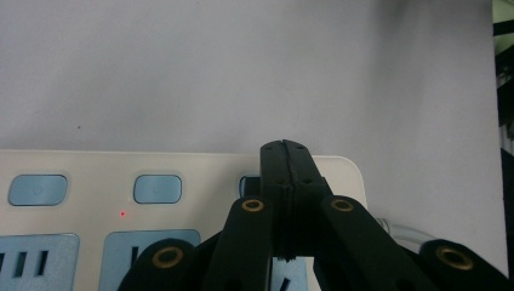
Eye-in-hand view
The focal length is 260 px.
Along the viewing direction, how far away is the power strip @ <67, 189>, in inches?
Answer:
3.9 in
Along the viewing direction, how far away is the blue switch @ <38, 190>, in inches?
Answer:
3.8 in
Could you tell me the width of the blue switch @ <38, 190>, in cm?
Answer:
1.1 cm
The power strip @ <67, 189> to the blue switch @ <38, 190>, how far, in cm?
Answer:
1.0 cm
